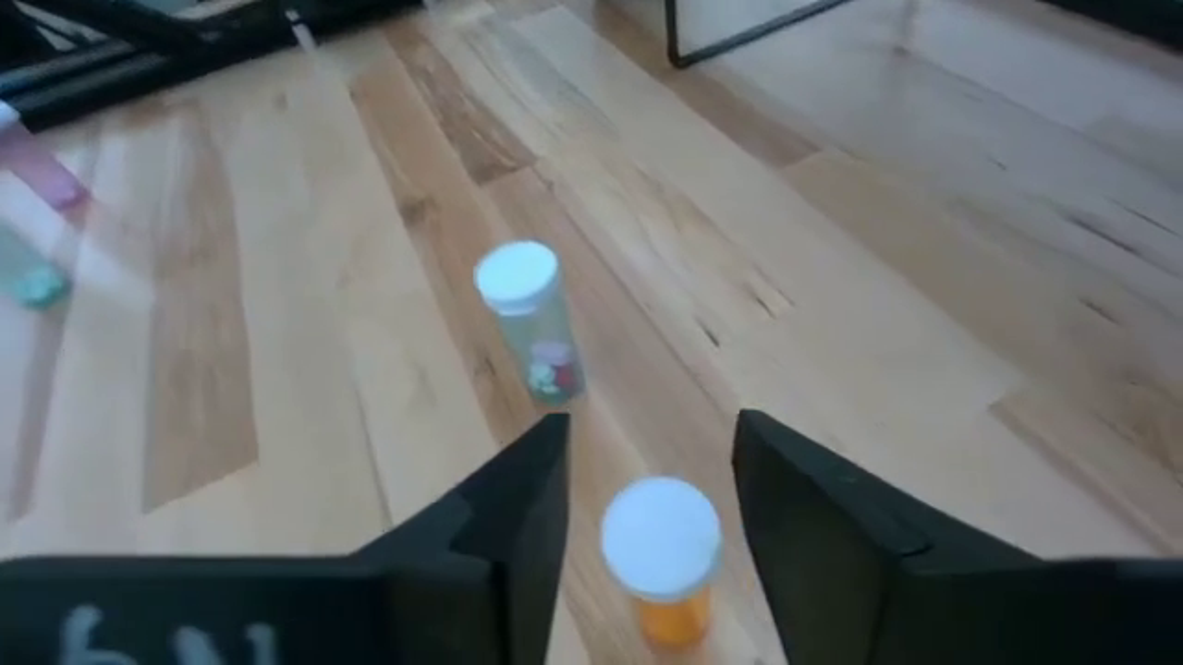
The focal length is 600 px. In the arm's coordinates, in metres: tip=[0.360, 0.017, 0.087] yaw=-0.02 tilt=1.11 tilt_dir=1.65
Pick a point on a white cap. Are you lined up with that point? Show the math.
White cap: pixel (658, 529)
Spot straight below the gripper: (677, 516)
Gap right in the image: about -0.004 m
Gap up in the image: about -0.003 m
Image right, in the arm's axes = (cos(yaw), sin(yaw)) = (cos(-0.02), sin(-0.02)) = (1.000, -0.020)
Image up, in the arm's axes = (-sin(yaw), cos(yaw)) = (0.020, 1.000)
Move = gap right * image right + gap up * image up = -0.004 * (1.000, -0.020) + (-0.003) * (0.020, 1.000) = (-0.004, -0.003) m
Target = tip + move = (0.360, 0.017) + (-0.004, -0.003) = (0.356, 0.014) m
Length of the move = sqrt((-0.004)^2 + (-0.003)^2) = 0.005 m
Lined up (within 0.02 m)? 0.005 < 0.02, so yes
